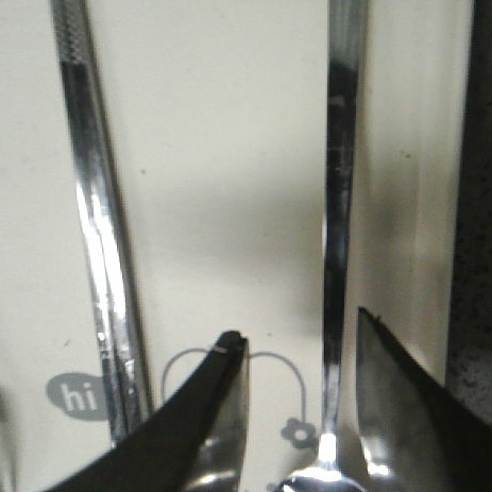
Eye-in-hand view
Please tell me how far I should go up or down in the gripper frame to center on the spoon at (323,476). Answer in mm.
down: 62
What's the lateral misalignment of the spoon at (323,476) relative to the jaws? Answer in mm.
right: 6
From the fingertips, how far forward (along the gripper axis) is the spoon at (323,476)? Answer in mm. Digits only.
30
